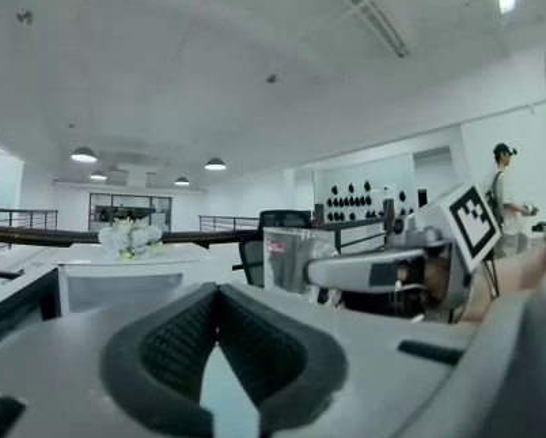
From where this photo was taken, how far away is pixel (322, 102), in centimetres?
About 363.3cm.
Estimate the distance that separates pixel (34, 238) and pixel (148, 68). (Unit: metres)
About 3.338m.
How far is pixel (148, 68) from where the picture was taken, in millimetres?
About 2369mm.
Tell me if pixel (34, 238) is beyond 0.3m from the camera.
Yep.
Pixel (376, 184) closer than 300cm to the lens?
Nope.
